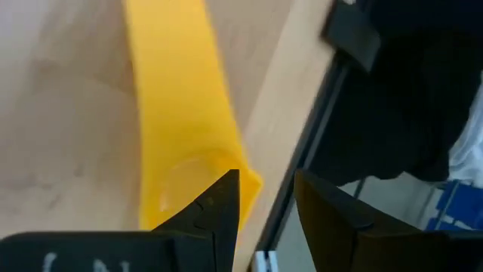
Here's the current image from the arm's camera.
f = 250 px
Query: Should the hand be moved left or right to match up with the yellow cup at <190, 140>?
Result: left
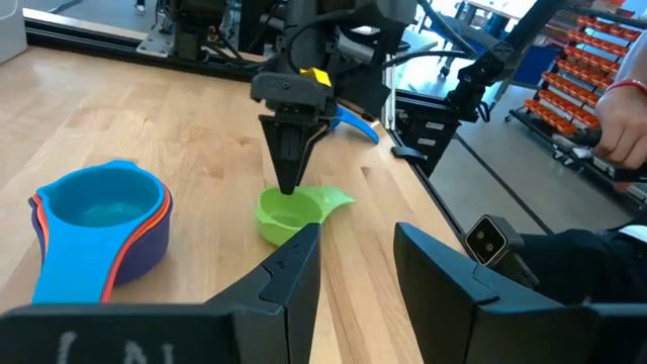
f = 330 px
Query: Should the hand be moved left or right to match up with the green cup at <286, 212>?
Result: left
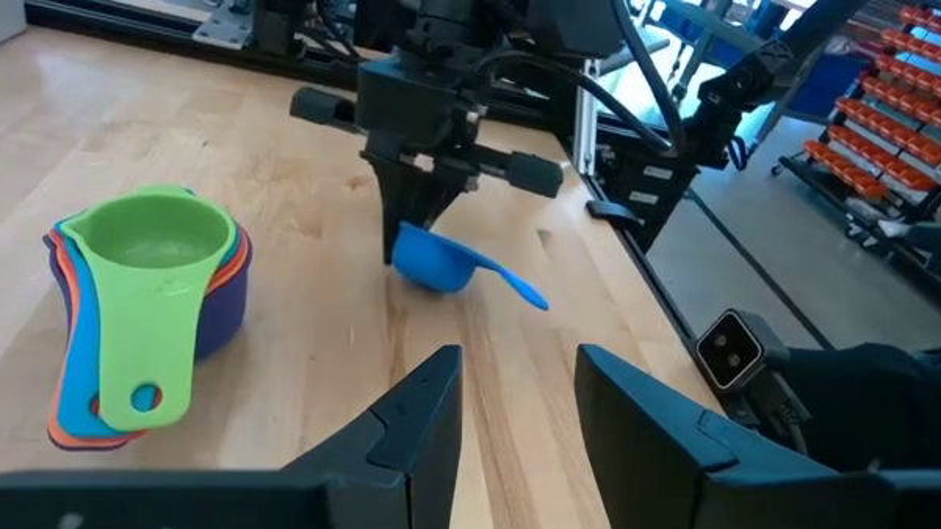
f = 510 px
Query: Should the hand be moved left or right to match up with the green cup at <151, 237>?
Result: left
